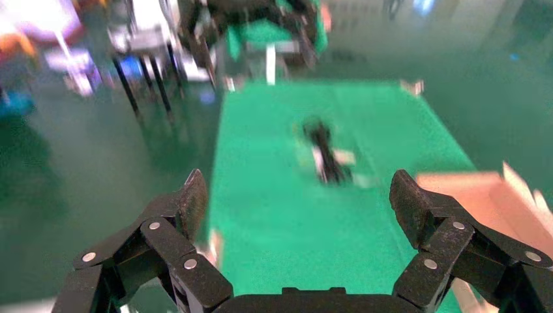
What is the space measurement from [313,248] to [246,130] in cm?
35.0

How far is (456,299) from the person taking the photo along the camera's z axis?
0.43 metres

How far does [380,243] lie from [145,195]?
1293 millimetres

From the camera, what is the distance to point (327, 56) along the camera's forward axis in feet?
8.26

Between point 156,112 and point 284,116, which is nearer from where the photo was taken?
point 284,116

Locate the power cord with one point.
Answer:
(326,156)

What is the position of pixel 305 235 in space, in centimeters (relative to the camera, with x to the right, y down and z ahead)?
(4.9, 13.6, 51.1)

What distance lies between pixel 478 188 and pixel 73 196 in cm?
170.7

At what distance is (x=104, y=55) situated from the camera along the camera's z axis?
8.227ft

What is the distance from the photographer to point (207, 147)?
5.677 ft

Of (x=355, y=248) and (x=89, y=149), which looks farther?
(x=89, y=149)

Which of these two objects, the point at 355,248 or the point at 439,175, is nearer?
the point at 355,248

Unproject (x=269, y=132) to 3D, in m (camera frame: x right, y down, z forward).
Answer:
(-0.024, -0.070, 0.719)

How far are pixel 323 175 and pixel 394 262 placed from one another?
0.22m

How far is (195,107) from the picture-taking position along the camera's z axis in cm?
200.9

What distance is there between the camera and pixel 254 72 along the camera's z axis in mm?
2299

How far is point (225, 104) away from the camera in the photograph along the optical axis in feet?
2.64

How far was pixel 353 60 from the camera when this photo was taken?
247.1 centimetres
